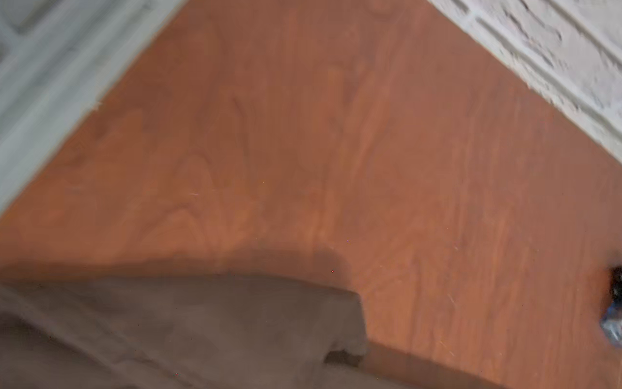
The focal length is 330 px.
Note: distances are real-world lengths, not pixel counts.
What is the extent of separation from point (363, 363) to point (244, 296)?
0.10 m

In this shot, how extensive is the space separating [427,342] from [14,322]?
275mm

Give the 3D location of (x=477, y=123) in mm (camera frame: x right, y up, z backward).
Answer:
(171, 66, -336)

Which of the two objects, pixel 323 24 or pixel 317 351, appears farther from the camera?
pixel 323 24

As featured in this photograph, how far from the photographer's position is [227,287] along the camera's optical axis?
0.22m

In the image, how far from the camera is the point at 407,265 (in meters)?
0.27

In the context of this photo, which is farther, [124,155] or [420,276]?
[420,276]

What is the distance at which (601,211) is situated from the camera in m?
0.35

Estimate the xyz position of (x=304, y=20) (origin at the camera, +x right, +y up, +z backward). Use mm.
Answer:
(-5, 144, -311)

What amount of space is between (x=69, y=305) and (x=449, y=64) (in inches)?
14.73

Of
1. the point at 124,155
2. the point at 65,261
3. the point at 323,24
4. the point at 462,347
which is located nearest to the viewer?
the point at 65,261

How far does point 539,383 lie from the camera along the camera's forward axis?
268mm

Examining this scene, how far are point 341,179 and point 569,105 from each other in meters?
0.30

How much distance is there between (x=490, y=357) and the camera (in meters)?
0.26

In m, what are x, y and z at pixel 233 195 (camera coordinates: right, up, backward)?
(-0.057, -0.003, -0.246)

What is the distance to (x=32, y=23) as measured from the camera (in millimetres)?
271

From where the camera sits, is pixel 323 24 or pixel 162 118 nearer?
pixel 162 118

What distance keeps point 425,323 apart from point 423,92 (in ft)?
0.67

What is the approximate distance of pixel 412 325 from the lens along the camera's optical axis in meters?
0.25

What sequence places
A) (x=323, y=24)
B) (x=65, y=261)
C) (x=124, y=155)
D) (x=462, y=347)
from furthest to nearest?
1. (x=323, y=24)
2. (x=462, y=347)
3. (x=124, y=155)
4. (x=65, y=261)

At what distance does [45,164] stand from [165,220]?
0.264 ft

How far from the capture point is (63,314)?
0.19 metres

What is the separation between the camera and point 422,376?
0.793 ft
